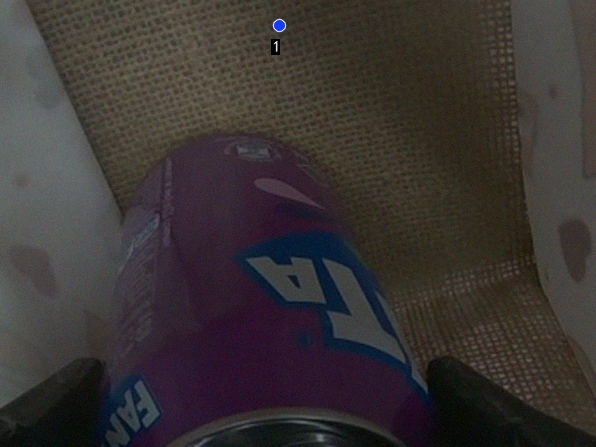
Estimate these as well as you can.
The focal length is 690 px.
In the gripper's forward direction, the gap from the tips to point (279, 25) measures 9 cm.
